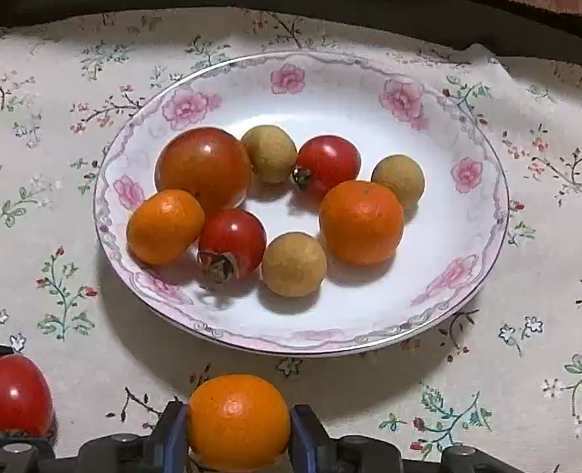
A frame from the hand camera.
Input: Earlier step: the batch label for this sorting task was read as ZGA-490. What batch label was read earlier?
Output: The batch label was ZGA-490.
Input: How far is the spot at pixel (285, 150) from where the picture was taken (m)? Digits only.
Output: 0.227
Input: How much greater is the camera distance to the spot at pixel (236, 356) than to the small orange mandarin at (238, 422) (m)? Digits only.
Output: 0.069
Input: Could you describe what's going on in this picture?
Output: An oval white dish with a pink flower border holds an assortment of small round produce in red, orange and tan. In front of it, a dark gripper is around an orange citrus fruit, and another red item sits at the left edge. Everything is laid out on a pale cloth with a floral print.
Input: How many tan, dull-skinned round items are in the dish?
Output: There are three tan round items in the dish.
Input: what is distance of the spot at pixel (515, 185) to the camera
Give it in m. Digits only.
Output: 0.246
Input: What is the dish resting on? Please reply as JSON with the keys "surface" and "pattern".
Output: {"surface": "cloth", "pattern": "floral"}
